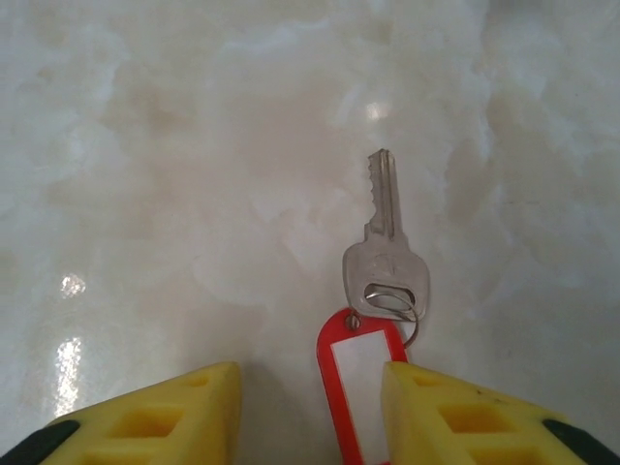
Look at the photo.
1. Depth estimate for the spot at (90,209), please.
10.6 centimeters
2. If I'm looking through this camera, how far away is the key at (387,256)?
10.7 centimeters
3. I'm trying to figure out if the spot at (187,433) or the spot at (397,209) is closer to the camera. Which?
the spot at (187,433)
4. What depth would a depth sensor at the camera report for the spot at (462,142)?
12.2 centimeters
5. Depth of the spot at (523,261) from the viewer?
11.0 centimeters
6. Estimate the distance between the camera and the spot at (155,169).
11.1 centimeters
